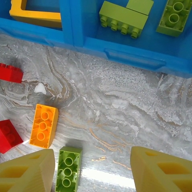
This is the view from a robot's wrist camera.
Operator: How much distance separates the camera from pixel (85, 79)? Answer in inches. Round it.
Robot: 10 inches
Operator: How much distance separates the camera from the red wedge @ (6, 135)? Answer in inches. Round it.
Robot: 9 inches
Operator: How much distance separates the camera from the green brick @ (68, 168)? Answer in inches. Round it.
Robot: 9 inches
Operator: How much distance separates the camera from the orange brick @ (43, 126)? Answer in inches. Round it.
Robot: 9 inches
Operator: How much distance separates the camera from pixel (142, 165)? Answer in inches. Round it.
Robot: 3 inches
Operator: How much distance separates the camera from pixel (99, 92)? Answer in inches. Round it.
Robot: 10 inches
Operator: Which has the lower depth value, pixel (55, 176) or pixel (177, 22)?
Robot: pixel (177, 22)
